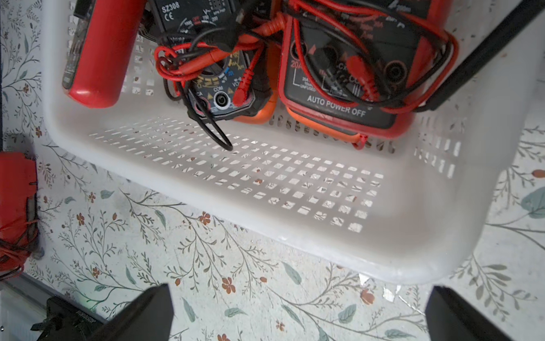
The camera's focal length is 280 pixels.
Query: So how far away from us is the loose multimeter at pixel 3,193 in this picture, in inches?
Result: 19.1 inches or so.
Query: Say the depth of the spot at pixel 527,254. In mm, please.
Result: Around 185 millimetres.
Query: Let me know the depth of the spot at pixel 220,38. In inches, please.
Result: Estimated at 6.4 inches.
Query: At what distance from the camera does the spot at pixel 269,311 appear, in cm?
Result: I'd say 30.8 centimetres.
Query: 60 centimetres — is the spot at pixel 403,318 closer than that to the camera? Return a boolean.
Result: True
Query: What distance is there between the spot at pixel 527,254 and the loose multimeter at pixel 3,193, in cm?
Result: My estimate is 67.2 centimetres.
